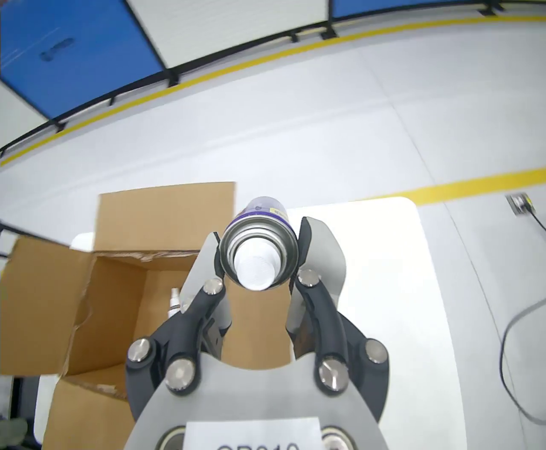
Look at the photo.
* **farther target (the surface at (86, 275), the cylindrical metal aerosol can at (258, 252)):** surface at (86, 275)
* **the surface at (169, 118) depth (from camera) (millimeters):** 1727
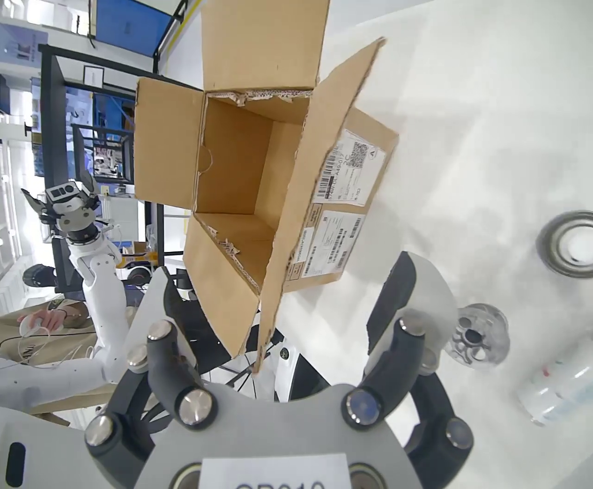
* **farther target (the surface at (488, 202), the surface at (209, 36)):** surface at (209, 36)
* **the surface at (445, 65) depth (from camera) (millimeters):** 237
